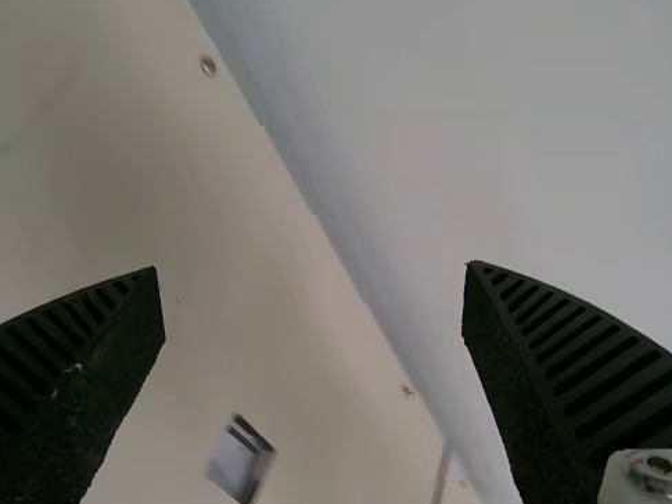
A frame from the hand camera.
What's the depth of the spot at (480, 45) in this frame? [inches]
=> 16.8 in.
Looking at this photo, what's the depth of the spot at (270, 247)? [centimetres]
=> 48.1 cm.
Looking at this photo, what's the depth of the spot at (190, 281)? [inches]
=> It's roughly 15.5 in from the lens.
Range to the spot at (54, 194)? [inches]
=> It's about 12.3 in away.
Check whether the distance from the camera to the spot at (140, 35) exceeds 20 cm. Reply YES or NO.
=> YES
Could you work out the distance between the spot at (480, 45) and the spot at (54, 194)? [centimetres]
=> Approximately 32.4 cm.
